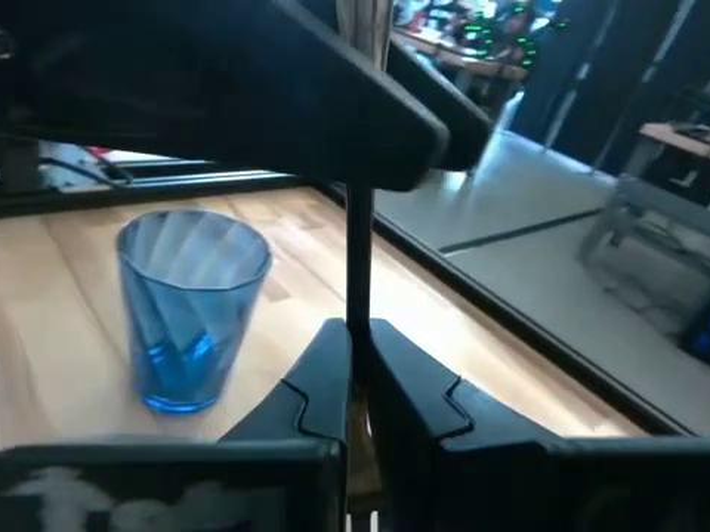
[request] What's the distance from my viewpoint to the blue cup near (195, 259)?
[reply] 12.5 in
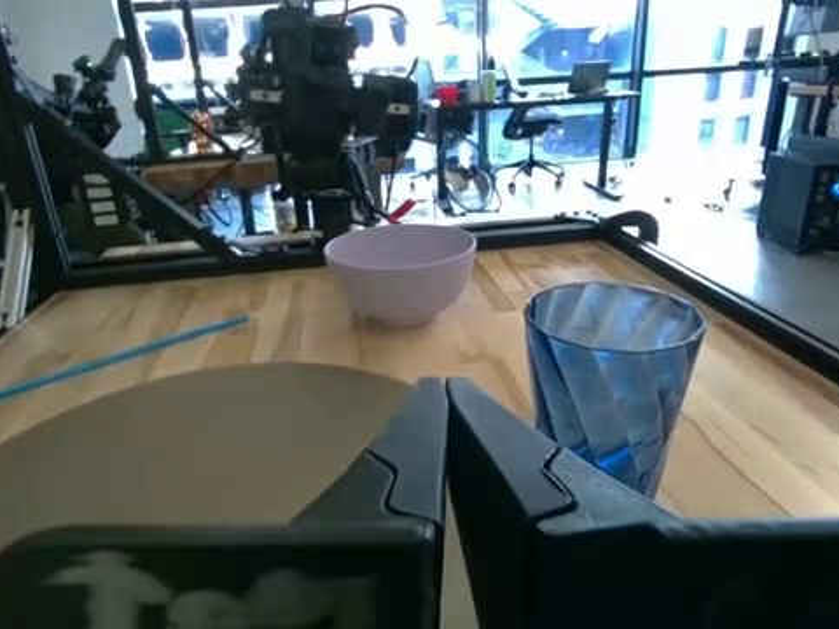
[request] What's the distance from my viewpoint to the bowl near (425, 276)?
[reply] 19.7 in
